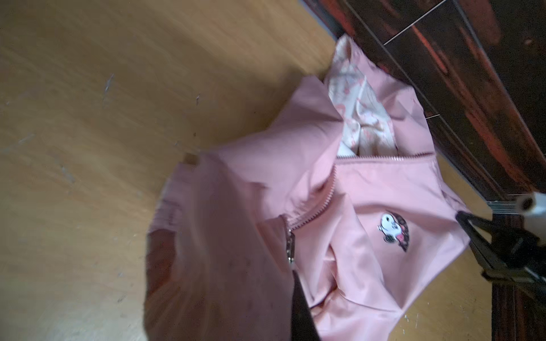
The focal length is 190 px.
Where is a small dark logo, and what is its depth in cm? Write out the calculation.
Location: (393, 226)
Endpoints: (389, 243), (402, 218)
Size in the image = √((402 − 389)² + (243 − 218)²) = 28 px
Actual size ≈ 4.1 cm
Distance from the camera = focal length × actual size ÷ size in the image = 190 × 4.1 ÷ 28 = 27.8 cm
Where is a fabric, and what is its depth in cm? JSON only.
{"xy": [366, 211], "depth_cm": 29.2}
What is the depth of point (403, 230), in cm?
28.5
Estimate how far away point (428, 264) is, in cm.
27.0
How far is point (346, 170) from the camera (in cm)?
26.6
